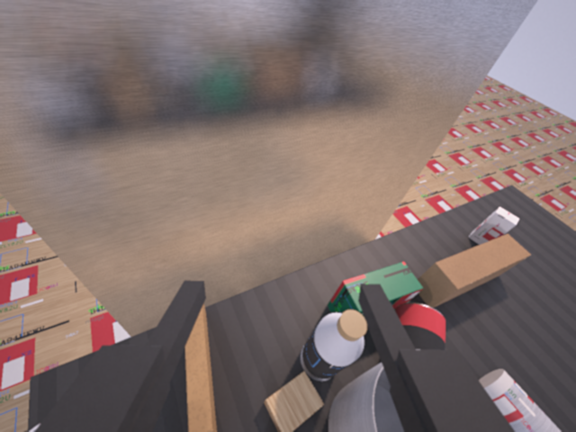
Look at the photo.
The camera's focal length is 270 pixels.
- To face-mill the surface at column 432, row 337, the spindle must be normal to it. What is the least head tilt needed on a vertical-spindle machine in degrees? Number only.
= 6
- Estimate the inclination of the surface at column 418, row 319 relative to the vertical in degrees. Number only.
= 63
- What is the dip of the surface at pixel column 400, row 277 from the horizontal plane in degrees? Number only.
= 0
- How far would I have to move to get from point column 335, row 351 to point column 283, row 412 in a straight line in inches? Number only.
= 4.5
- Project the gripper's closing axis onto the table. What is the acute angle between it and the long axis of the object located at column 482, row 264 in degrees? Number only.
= 24
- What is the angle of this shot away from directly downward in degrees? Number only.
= 42
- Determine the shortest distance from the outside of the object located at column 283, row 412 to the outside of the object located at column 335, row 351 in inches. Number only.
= 0.3
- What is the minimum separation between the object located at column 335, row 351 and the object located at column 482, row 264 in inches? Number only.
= 8.0
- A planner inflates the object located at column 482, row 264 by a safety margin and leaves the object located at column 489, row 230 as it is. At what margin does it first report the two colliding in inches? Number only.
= 1.3
